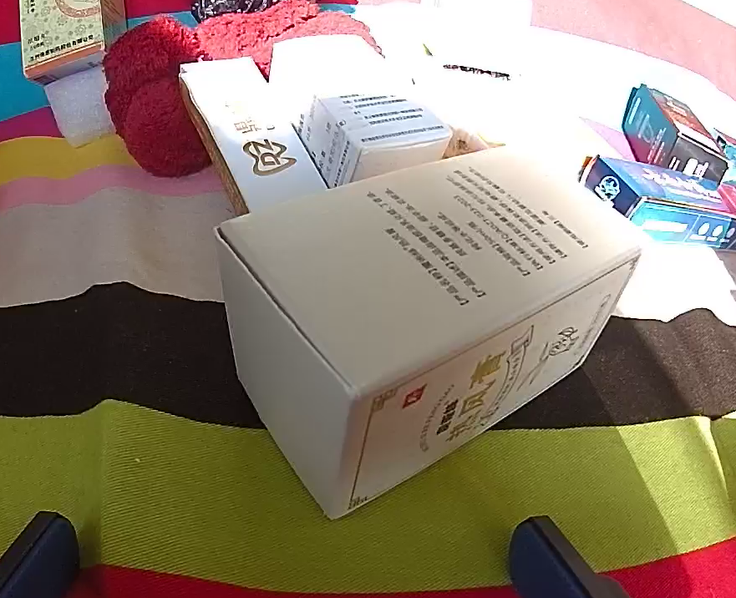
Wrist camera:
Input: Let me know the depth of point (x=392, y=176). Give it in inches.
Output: 4.6 inches
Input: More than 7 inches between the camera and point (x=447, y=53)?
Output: yes
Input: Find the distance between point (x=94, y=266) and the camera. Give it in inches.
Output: 6.2 inches
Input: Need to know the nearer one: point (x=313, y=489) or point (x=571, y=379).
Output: point (x=313, y=489)
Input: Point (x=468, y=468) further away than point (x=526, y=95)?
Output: no
